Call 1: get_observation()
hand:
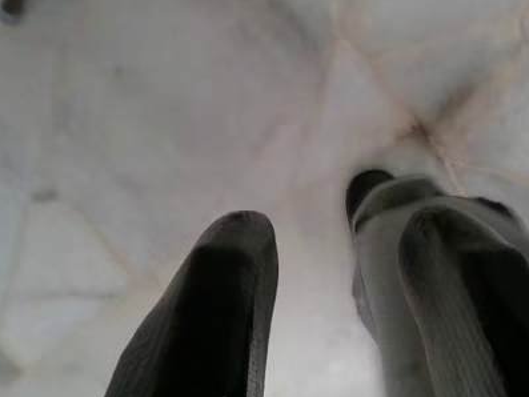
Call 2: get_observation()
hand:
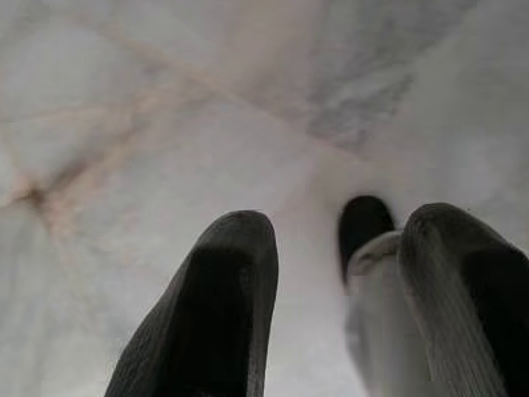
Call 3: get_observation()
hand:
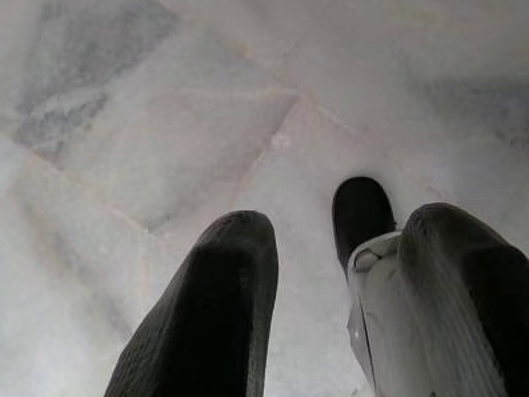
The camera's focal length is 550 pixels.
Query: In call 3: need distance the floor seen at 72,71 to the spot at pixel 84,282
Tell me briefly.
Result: I'd say 26.5 centimetres.
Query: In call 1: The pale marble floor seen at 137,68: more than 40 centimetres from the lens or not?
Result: yes
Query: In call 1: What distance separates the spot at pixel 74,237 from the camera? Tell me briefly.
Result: 67.5 centimetres, roughly.
